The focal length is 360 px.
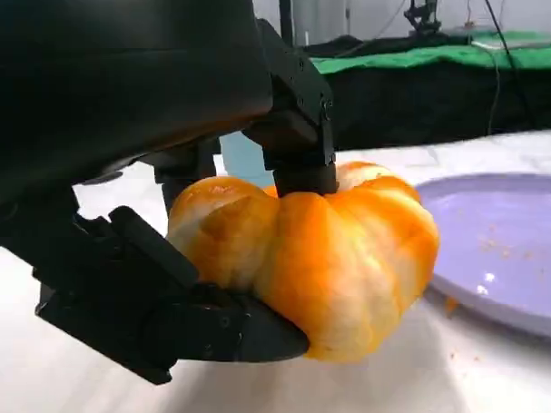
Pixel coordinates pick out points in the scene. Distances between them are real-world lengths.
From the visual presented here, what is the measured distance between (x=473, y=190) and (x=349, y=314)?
0.261 m

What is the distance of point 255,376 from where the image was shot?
0.180 m

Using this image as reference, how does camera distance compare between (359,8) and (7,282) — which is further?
(359,8)

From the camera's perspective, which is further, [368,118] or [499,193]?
[368,118]

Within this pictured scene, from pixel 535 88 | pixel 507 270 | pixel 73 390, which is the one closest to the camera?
pixel 73 390

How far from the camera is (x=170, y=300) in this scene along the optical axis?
0.289 ft

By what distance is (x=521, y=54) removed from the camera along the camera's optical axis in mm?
723

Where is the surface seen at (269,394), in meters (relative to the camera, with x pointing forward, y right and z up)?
(0.169, -0.003, -0.090)

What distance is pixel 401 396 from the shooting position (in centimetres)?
16.2

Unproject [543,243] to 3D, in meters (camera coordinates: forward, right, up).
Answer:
(0.259, 0.198, -0.028)

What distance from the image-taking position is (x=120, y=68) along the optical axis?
6.1cm

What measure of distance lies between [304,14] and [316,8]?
6.0 cm

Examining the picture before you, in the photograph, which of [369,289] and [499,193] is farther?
[499,193]

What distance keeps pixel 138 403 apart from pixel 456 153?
47.0cm

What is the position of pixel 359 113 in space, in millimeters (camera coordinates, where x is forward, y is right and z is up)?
(804, 190, 211)

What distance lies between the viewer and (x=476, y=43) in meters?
0.913

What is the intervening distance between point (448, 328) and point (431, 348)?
0.020 metres

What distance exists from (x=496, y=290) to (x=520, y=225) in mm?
90

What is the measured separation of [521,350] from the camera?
178 mm

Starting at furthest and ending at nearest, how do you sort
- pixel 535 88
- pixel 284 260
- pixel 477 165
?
pixel 535 88 → pixel 477 165 → pixel 284 260

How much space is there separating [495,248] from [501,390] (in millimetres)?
128

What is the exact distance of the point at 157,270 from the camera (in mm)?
86

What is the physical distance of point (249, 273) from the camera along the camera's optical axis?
0.117m
